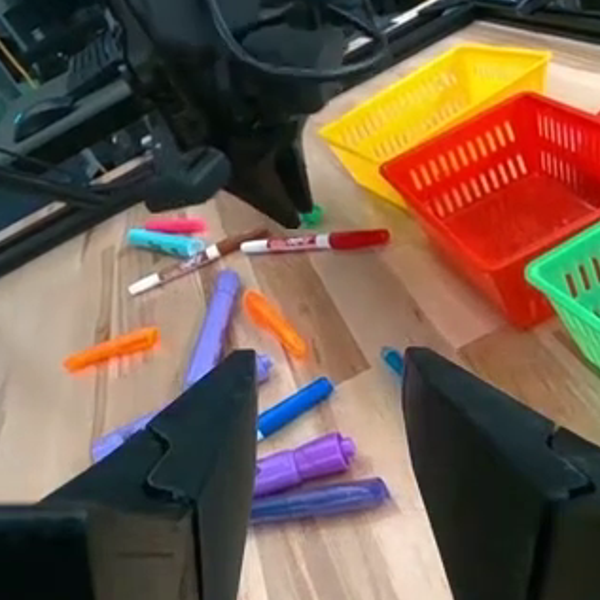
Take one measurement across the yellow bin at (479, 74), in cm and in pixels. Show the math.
True span ≈ 15.6 cm
Opposite edges: (352, 176), (506, 47)
Span in the image = √((506 − 352)² + (176 − 47)²) = 201 px
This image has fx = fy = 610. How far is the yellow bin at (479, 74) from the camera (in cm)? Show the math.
Distance from the camera = focal length × true span ÷ span in the image = 610 × 15.6 ÷ 201 = 47.3 cm
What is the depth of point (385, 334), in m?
0.365
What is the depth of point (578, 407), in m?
0.270
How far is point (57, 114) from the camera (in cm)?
106.6
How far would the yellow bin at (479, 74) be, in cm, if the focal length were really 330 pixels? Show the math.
Distance from the camera = focal length × true span ÷ span in the image = 330 × 15.6 ÷ 201 = 25.6 cm
